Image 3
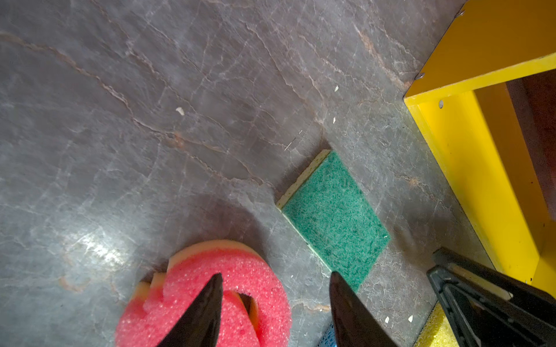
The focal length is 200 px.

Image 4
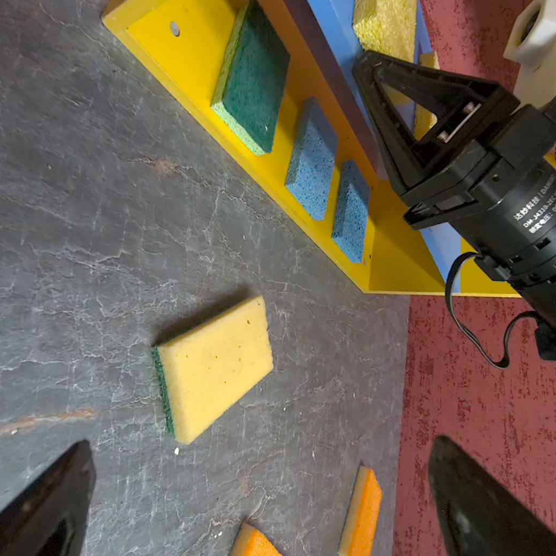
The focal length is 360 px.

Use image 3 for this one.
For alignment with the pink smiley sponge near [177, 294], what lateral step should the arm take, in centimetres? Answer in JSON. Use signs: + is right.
{"right_cm": -5.2}
